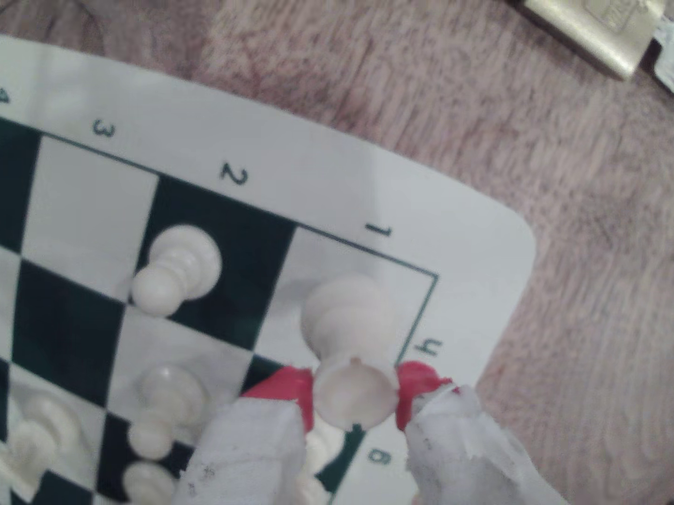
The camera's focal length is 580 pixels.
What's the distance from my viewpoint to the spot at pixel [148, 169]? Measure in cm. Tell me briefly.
Maybe 13.8 centimeters.
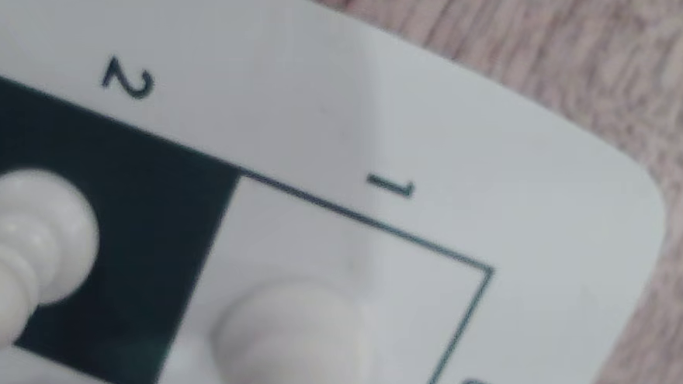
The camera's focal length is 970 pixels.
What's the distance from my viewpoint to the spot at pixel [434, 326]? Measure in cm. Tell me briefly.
Maybe 13.5 centimeters.
